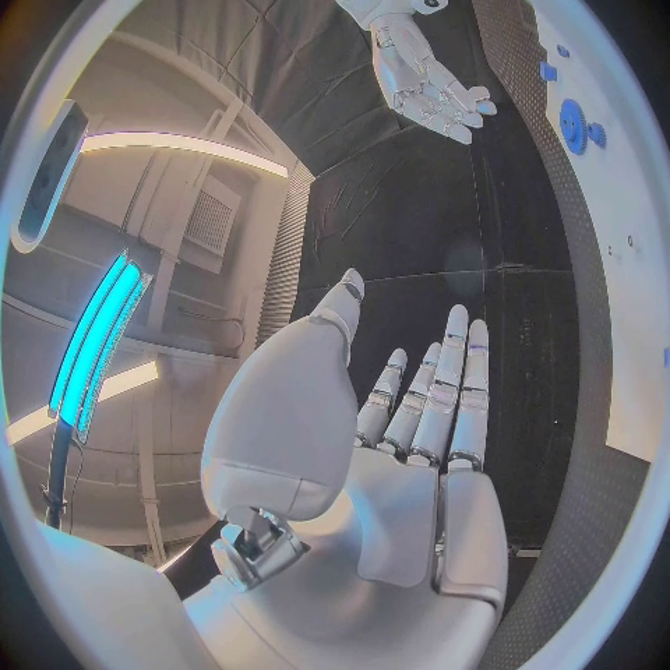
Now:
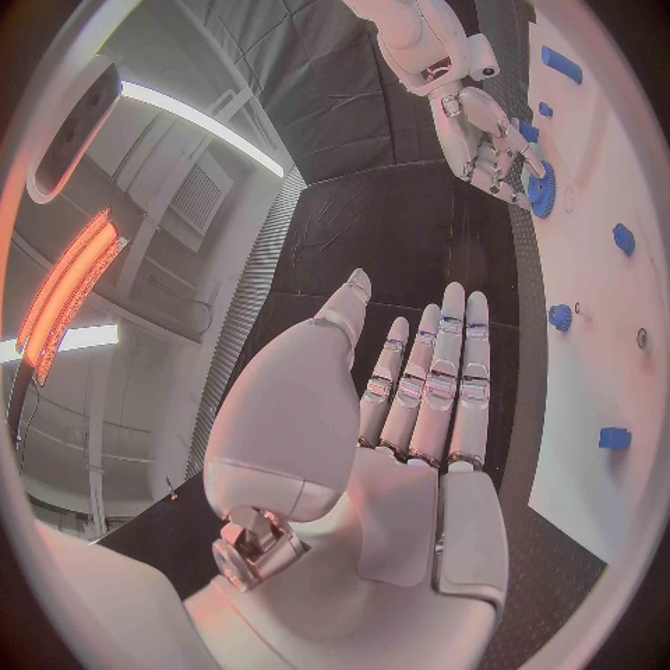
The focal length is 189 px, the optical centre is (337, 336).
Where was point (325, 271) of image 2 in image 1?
[352, 256]
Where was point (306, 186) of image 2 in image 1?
[314, 178]
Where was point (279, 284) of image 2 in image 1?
[306, 281]
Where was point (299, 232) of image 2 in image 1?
[317, 225]
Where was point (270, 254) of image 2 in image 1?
[291, 255]
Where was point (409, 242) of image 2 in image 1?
[433, 205]
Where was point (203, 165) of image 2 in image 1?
[208, 189]
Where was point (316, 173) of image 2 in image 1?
[322, 163]
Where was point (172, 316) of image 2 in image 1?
[205, 340]
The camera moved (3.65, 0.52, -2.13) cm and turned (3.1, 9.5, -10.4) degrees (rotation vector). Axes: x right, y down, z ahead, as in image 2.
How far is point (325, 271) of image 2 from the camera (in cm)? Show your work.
Match in image 1: (352, 256)
Lens distortion: too large to triangulate
Depth: about 97.3 cm
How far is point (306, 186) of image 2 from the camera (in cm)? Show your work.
Match in image 1: (314, 178)
Lens distortion: too large to triangulate
Depth: about 134.0 cm
